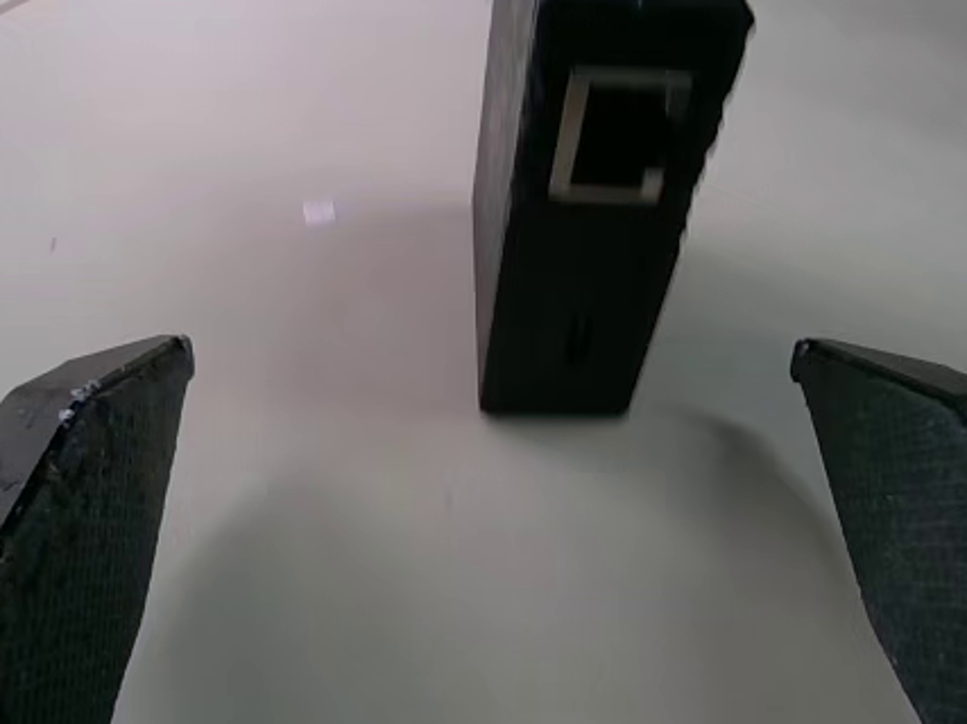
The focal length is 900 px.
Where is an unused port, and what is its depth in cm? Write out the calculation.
Position in the image: (621, 111)
Endpoints: (560, 125), (671, 145)
Span in pixels = sqrt((671 - 560)^2 + (145 - 125)^2) = 113 px
Actual span: about 1.1 cm
Distance = focal length * actual span / span in pixels = 900 * 1.1 / 113 = 8.8 cm
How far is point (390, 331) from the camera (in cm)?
12.5
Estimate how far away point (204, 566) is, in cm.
9.9
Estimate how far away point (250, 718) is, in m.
0.085
